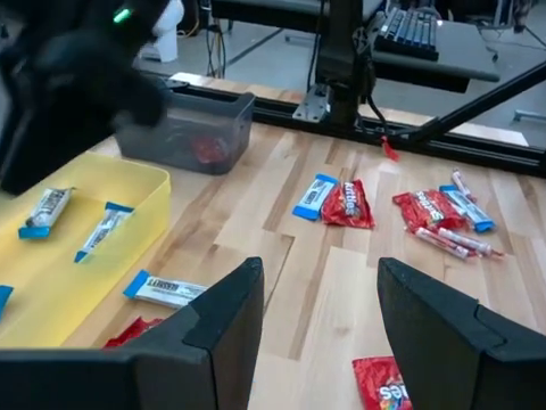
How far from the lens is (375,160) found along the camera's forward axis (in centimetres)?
60.7

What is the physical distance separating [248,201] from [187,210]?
8.1 cm

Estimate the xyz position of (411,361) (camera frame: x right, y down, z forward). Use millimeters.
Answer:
(32, 36, 82)

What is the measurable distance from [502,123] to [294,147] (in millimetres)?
2993

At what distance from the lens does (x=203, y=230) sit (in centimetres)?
44.6

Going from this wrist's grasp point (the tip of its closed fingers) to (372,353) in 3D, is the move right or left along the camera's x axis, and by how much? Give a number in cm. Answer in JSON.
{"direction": "right", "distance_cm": 7.5}

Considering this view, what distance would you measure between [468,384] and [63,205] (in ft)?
1.581

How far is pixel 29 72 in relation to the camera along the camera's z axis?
0.680 ft

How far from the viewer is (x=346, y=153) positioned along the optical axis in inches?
24.34

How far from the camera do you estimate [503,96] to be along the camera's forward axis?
54.3cm

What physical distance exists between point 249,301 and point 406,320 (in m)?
0.037

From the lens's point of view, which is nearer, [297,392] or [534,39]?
[297,392]

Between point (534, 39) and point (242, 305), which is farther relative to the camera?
point (534, 39)

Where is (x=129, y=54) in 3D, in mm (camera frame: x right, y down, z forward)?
(-99, -104, 258)

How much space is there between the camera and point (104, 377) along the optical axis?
0.036 metres

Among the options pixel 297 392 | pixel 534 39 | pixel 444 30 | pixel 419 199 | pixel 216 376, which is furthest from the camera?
pixel 534 39

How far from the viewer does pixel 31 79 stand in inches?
8.21

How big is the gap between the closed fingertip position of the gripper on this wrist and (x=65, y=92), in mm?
193

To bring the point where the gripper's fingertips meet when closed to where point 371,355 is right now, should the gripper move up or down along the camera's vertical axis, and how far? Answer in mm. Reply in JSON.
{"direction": "down", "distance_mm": 115}

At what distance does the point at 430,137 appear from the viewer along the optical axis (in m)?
0.620

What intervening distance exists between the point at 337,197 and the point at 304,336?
0.206 m

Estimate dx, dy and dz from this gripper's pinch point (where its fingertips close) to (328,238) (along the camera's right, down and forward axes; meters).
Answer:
(0.053, 0.021, 0.337)

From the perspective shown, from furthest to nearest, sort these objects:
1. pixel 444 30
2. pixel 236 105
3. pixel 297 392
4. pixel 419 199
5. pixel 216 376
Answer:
pixel 444 30, pixel 236 105, pixel 419 199, pixel 297 392, pixel 216 376

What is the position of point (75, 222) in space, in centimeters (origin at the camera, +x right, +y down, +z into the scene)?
(-23.2, 2.1, 44.3)

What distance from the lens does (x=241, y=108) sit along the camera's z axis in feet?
1.946

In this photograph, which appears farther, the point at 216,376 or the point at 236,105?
the point at 236,105

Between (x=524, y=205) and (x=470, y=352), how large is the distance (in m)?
0.580
